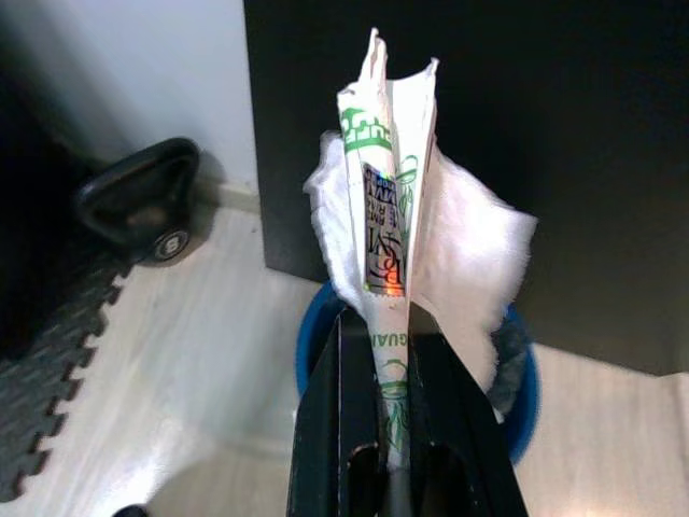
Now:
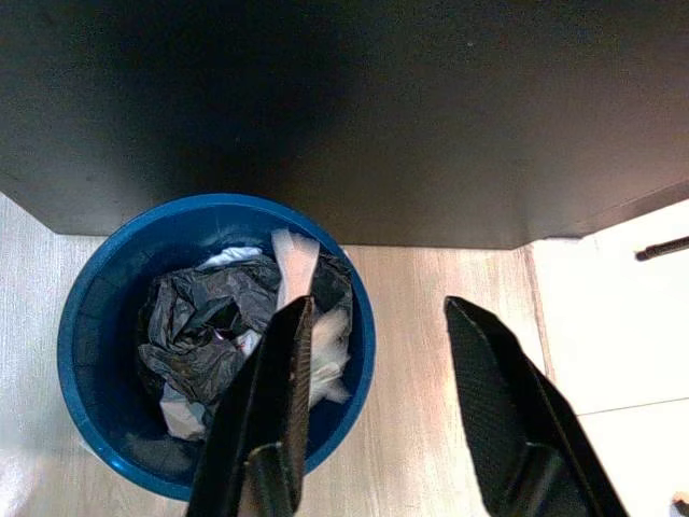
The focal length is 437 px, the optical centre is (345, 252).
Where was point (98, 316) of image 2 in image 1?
[319, 330]
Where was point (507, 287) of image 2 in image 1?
[647, 412]
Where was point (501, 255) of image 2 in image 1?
[643, 379]
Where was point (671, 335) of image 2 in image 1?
out of view
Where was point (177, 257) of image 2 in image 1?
hidden
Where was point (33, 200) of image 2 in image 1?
[277, 239]
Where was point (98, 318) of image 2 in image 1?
[319, 332]
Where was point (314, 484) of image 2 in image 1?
out of view
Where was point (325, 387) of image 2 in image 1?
hidden
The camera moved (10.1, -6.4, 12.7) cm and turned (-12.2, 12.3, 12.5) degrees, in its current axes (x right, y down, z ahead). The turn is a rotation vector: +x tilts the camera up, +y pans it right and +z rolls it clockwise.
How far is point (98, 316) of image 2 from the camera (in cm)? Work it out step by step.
Match in image 1: (319, 330)
Lens distortion: small
Without the rotation = (319, 330) rotated by (12.2, -12.3, -12.5) degrees = (232, 252)
Parallax in x = 232 - 98 = 134 px
Pixels from centre = 232 - 345 = -113 px
Depth = (focal length * move right - pixels from centre * move ahead) / parallax = (437 * 10.1 - (-113) * 12.7) / 134 = (4413.7 - (-1435.1)) / 134 = 5848.8 / 134 = 43.6 cm
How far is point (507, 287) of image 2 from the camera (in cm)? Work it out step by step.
Match in image 1: (647, 412)
Lens distortion: small
Without the rotation = (647, 412) rotated by (12.2, -12.3, -12.5) degrees = (531, 253)
Parallax in y = 253 - 287 = -34 px
Pixels from centre = 253 - 252 = 1 px
Depth = (focal length * move down - pixels from centre * move ahead) / parallax = (437 * (-6.4) - 1 * 12.7) / (-34) = (-2796.8 - 12.7) / (-34) = -2809.5 / (-34) = 82.6 cm
